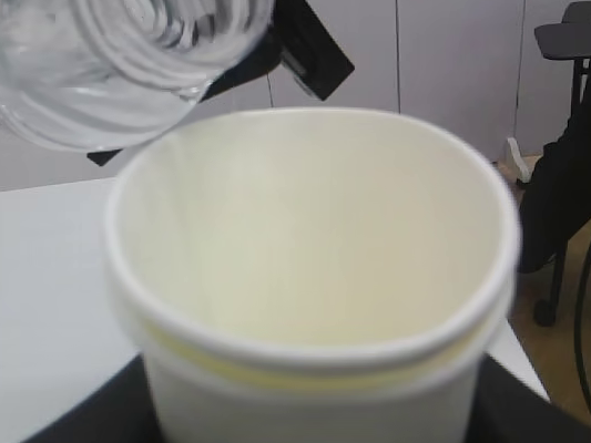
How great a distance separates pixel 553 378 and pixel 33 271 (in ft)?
3.701

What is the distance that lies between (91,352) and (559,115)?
191.3 centimetres

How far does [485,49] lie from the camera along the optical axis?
1713mm

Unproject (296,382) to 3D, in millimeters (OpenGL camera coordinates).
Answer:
(0, -19, -63)

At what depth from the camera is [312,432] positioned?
67mm

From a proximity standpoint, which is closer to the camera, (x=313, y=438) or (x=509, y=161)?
(x=313, y=438)

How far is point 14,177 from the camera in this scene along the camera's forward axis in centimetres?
87.6

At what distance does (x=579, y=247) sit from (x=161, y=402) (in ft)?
5.693

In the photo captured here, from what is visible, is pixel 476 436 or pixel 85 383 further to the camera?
pixel 85 383

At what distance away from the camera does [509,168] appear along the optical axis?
77.08 inches

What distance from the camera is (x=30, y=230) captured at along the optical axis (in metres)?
0.490

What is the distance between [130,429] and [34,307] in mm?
356

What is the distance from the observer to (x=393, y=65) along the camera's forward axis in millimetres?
1687

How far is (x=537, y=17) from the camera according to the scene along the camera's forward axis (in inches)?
66.42

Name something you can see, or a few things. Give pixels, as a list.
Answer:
- cup [315, 297]

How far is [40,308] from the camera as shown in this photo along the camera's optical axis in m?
0.391

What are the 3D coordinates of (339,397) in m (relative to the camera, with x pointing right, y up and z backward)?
(0.005, -0.020, -0.064)

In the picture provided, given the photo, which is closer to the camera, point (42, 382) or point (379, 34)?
point (42, 382)
